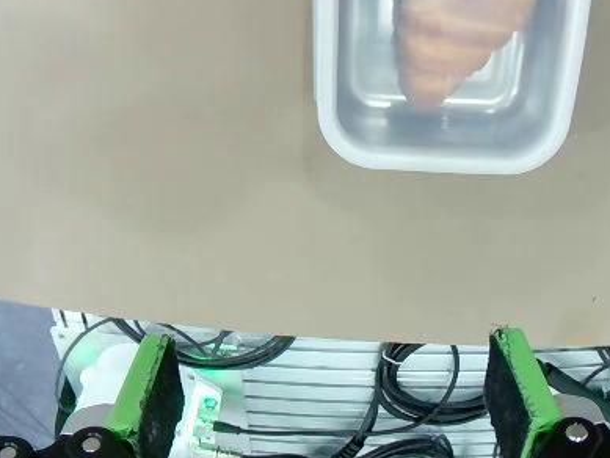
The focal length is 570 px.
Tell me how far into the scene the spot at (182, 32) sits, measured from the camera. Roughly is fine.
32 centimeters.

So how far away from us is the spot at (355, 25) in this picture? Roughly is fine.
31 centimeters.

How far away from the viewer does the spot at (527, 374) sit? Roughly is fine.
11 centimeters.

Which is nearest the camera out of the spot at (527, 333) and the spot at (350, 167)?
The spot at (350, 167).

If I drew a straight line from the spot at (350, 167) to the spot at (355, 25), how long would it be? Roughly is fine.
9 centimeters.

How far away from the viewer does the spot at (25, 364) sit? Roughly is fine.
185 centimeters.

